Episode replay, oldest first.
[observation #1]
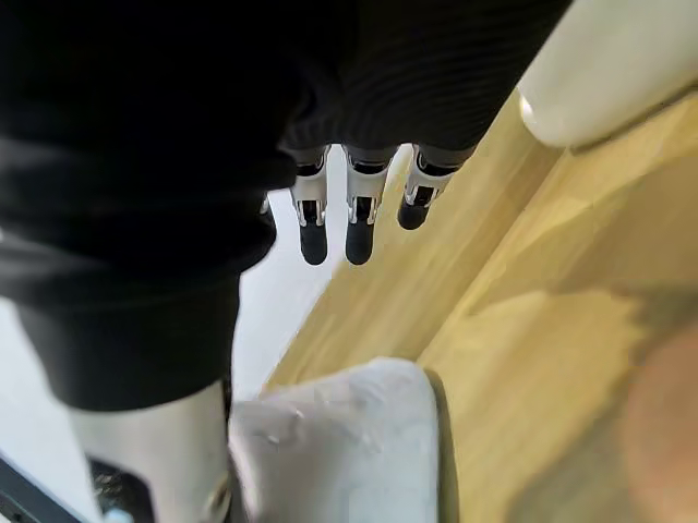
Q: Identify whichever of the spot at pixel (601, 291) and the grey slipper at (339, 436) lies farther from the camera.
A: The grey slipper at (339, 436) is deeper.
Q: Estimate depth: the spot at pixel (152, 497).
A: About 5.2 cm.
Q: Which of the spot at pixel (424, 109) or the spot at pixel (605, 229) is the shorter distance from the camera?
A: the spot at pixel (424, 109)
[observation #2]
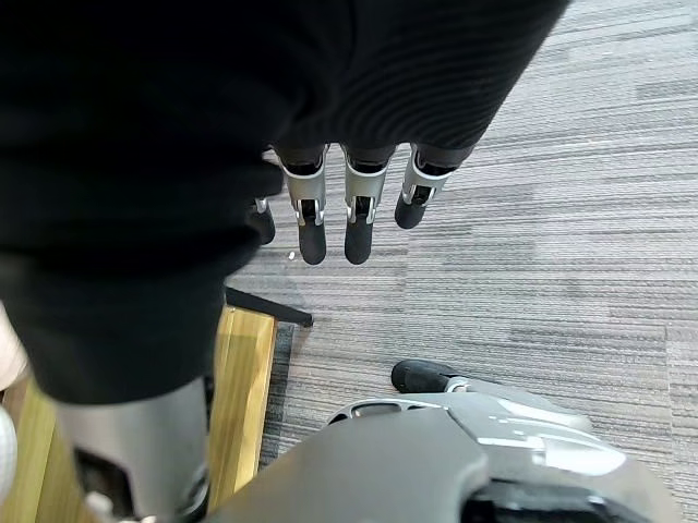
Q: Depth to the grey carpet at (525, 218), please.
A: Approximately 55.0 cm.
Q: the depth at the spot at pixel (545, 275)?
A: Close to 52.0 cm.
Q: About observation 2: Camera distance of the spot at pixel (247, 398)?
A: Close to 55.0 cm.
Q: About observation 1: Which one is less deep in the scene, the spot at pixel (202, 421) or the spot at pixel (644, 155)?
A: The spot at pixel (202, 421) is the nearer one.
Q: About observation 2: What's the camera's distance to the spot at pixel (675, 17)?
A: It's roughly 53.0 cm from the lens.
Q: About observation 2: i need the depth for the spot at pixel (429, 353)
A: 55.8 cm, roughly.
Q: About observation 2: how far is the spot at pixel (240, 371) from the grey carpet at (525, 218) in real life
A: It comes to 54.3 cm.
